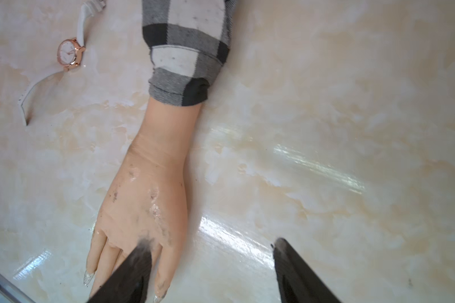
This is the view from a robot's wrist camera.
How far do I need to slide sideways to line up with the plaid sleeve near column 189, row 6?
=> left by 1.5 cm
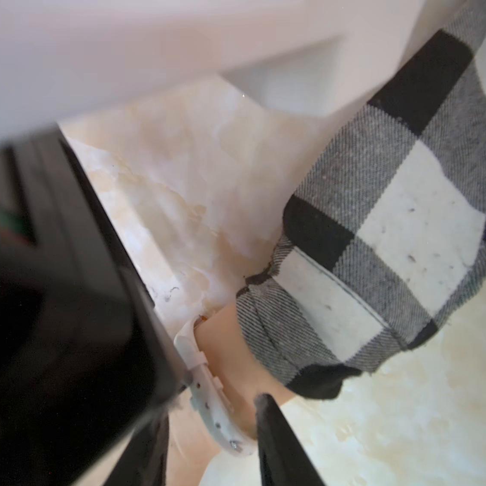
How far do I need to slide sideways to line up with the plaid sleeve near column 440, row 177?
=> right by 8.0 cm
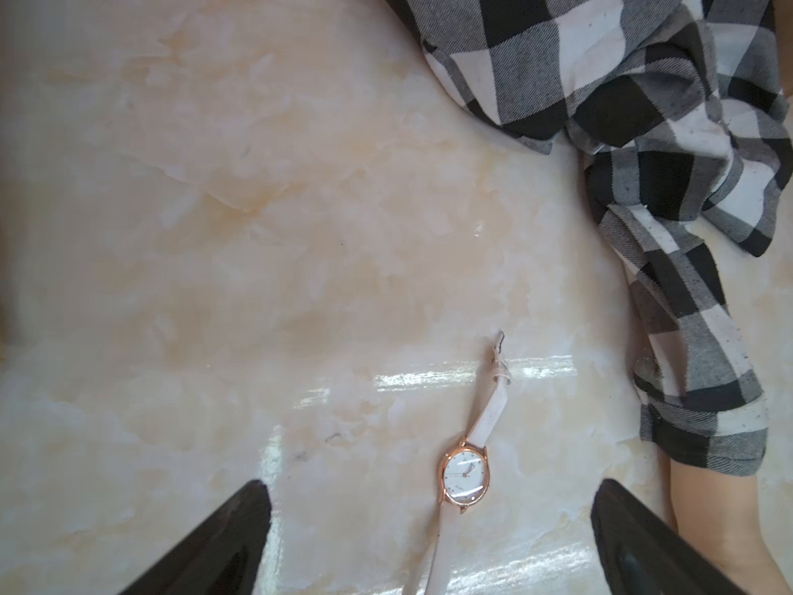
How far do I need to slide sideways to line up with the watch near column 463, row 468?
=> right by 1.5 cm
